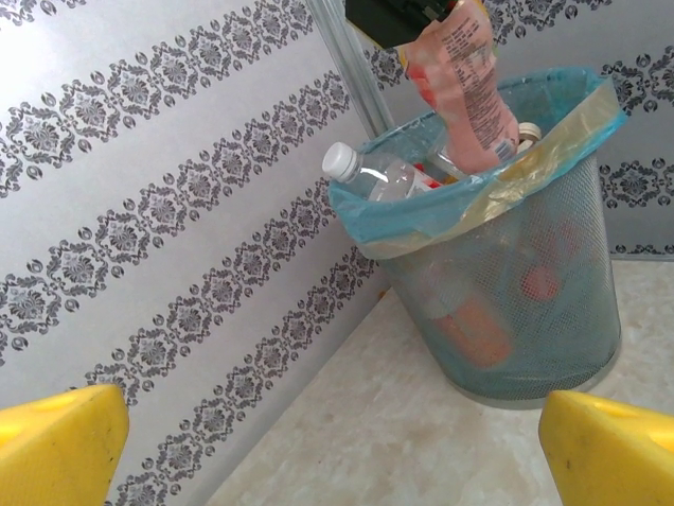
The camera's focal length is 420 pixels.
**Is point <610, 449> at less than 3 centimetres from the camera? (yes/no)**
no

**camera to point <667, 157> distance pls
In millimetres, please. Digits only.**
520

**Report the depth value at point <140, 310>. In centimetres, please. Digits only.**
50.5

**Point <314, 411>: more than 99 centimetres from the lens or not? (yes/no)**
no

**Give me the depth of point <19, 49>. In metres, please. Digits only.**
0.424

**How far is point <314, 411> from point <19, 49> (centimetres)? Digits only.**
55.5

